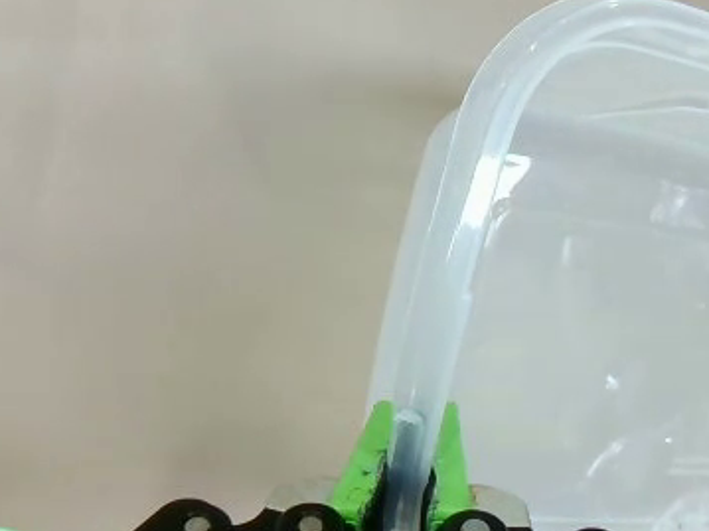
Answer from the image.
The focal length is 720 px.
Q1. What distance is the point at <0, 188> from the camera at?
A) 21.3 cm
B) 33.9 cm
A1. B

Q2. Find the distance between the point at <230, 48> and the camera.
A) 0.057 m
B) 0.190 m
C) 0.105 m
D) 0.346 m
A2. D

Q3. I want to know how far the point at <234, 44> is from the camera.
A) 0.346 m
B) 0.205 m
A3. A

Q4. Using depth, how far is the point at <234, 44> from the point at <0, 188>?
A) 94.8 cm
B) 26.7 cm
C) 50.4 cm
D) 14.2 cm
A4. D

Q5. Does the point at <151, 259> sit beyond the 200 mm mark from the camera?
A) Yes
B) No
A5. A

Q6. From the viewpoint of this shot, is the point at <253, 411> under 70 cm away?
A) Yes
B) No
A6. A

